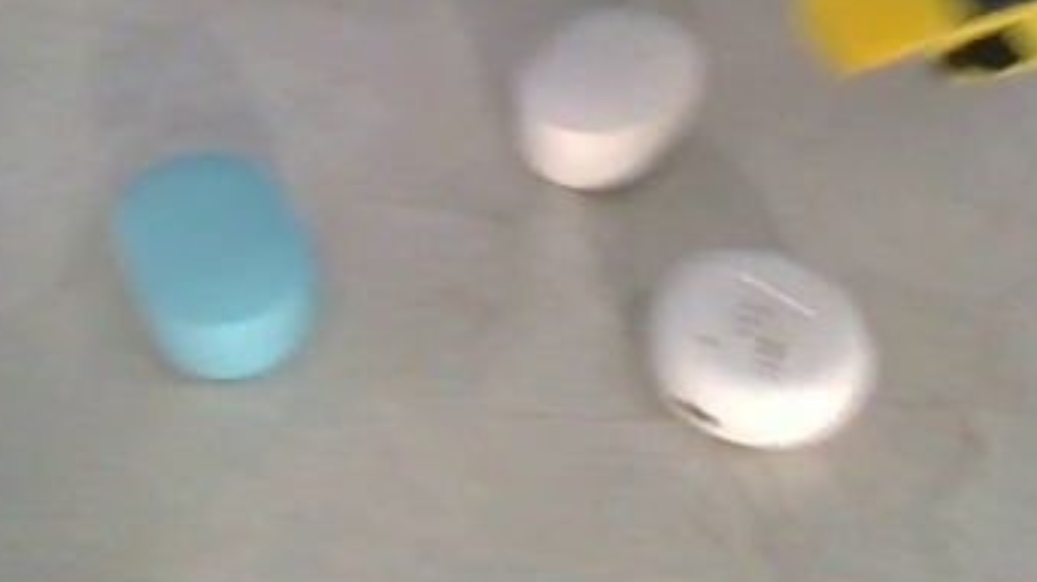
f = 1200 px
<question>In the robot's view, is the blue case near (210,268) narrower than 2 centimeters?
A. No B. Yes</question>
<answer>A</answer>
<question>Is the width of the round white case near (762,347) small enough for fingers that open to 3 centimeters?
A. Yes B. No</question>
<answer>B</answer>
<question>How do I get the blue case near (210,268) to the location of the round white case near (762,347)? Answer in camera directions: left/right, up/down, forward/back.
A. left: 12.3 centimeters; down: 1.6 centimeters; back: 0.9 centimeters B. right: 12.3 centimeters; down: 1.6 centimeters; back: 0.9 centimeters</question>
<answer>B</answer>
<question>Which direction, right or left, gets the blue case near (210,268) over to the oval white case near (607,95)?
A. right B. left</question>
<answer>A</answer>
